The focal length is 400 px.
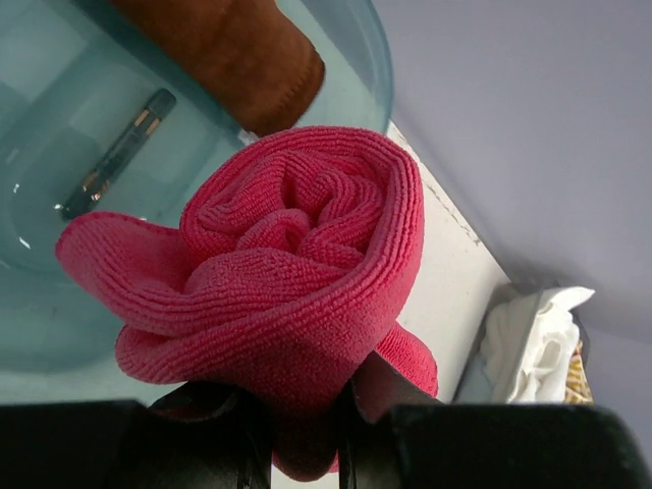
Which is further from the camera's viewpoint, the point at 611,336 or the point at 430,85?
the point at 611,336

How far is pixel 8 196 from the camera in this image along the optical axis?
0.740ft

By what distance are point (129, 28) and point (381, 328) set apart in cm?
26.4

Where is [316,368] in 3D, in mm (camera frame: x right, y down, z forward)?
(-3, 25, 82)

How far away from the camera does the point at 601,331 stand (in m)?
0.89

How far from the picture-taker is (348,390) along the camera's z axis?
0.266 feet

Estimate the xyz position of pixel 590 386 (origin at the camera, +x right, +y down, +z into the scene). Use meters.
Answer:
(0.574, 0.309, 0.875)

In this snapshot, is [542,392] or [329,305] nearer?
[329,305]

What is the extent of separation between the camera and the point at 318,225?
10.4 cm

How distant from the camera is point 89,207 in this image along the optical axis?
0.25 m

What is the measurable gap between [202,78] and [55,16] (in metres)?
0.08

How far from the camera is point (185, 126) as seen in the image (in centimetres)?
28.5

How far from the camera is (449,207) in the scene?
56.5 cm

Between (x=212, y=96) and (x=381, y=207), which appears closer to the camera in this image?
(x=381, y=207)

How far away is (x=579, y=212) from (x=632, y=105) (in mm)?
195

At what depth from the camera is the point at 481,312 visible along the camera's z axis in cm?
68.4

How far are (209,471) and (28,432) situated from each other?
0.100ft

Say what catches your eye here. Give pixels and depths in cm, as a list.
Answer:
- brown towel (229, 52): 23.9 cm
